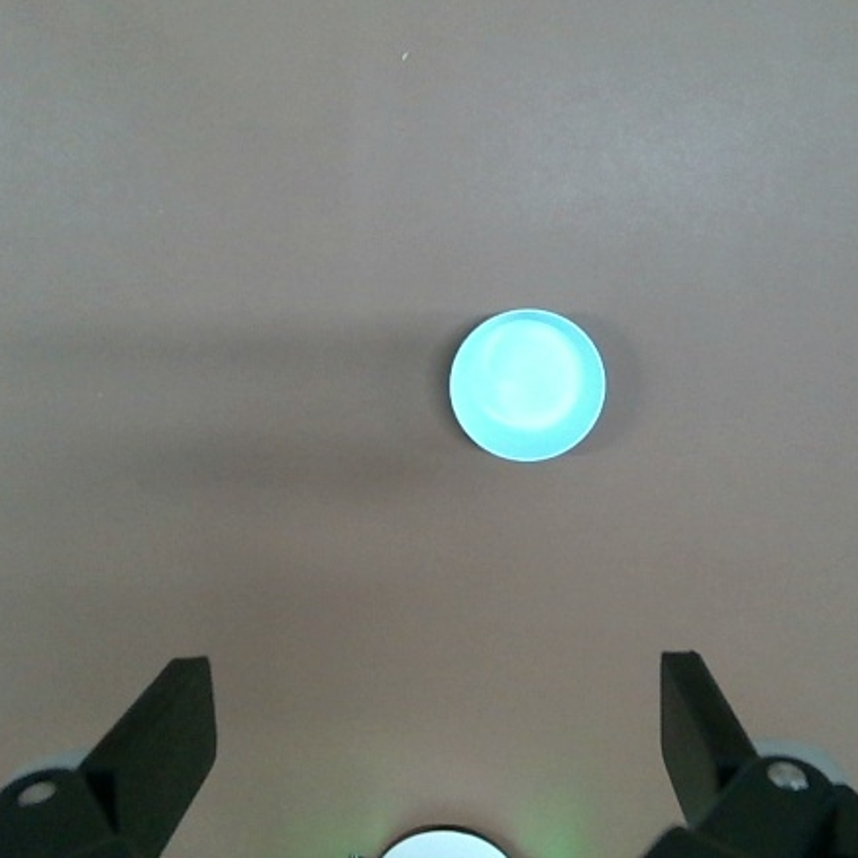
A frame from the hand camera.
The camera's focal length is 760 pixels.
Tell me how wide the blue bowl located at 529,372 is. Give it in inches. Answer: 4.8 in
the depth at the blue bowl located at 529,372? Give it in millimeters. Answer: 615 mm
